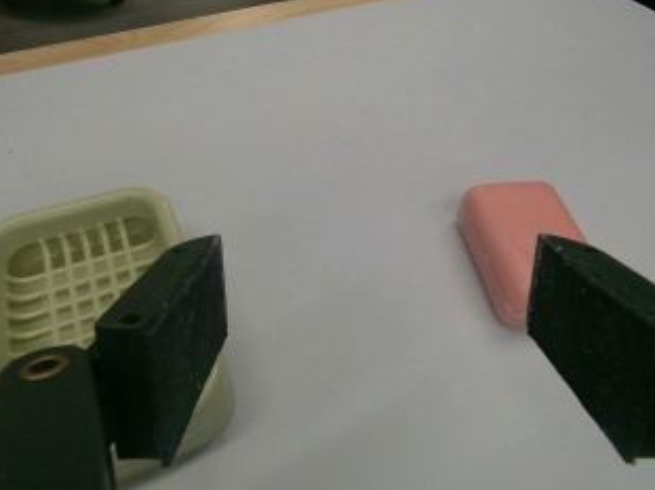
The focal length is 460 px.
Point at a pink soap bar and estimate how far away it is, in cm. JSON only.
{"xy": [508, 211], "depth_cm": 23.6}
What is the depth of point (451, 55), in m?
0.39
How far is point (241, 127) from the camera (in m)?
0.31
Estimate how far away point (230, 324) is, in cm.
21.6
